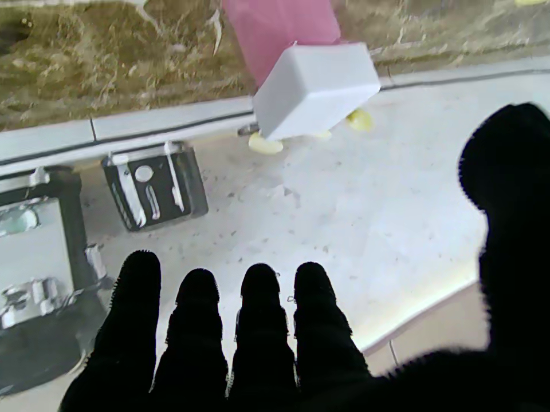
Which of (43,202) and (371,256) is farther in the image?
(371,256)

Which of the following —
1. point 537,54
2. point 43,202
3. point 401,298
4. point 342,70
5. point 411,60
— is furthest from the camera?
point 537,54

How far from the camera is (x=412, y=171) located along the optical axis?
46.6 centimetres

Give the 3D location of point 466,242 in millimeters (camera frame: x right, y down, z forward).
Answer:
(271, 52, 450)

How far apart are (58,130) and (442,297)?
0.52 meters

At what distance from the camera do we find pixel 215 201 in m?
0.39

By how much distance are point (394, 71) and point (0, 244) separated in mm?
596

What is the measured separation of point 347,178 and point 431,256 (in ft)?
0.51

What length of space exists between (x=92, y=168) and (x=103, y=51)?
14.6 cm

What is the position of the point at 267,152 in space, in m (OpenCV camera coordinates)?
(-0.011, -0.074, 0.430)

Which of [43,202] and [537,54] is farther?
[537,54]

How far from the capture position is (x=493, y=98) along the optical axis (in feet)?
1.95

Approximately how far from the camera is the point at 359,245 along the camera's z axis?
16.07 inches

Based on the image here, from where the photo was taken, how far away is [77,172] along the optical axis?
355mm

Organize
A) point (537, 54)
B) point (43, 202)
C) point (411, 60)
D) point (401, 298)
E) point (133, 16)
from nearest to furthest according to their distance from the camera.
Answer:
point (133, 16), point (43, 202), point (401, 298), point (411, 60), point (537, 54)

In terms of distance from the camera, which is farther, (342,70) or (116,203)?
(116,203)

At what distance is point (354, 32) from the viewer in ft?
1.22

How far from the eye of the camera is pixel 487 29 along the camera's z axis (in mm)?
476

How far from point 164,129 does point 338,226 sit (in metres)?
0.26

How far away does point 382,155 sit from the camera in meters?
0.47

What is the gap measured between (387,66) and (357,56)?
0.36 m

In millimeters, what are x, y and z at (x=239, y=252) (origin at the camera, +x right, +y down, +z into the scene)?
(-42, 56, 374)

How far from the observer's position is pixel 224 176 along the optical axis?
40.2 centimetres
